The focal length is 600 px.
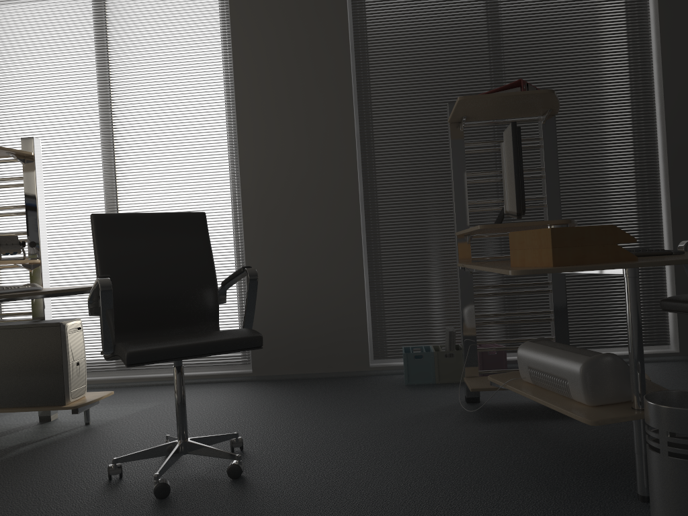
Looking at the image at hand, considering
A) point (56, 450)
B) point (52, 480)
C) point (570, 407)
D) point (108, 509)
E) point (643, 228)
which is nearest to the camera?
point (570, 407)

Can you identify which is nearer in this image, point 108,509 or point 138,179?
point 108,509

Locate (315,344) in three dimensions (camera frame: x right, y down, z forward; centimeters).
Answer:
(-19, 58, 402)

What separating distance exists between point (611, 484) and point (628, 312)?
596mm

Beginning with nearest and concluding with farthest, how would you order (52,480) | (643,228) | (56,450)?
(52,480), (56,450), (643,228)

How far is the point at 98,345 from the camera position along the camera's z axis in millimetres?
4209

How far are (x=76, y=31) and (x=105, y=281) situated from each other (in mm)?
2902

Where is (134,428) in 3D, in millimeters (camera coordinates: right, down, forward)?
(-1063, 863, 3018)

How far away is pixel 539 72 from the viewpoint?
397cm

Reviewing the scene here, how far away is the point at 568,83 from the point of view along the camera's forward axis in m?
3.95

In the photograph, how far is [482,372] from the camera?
3.12m

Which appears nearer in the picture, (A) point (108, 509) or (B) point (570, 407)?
(B) point (570, 407)

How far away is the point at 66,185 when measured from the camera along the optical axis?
4334 millimetres

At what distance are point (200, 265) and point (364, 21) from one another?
91.3 inches

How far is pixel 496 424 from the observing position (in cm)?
269

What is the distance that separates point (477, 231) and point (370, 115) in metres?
1.78

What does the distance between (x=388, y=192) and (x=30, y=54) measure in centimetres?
281

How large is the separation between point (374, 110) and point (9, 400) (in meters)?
2.77

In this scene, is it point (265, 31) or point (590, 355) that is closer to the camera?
point (590, 355)

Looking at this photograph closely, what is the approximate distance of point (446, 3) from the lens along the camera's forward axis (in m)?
4.01

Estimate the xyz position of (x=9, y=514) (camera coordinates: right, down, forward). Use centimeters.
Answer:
(-114, 87, 202)

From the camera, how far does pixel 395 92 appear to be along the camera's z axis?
404cm

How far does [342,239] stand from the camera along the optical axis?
4002 mm
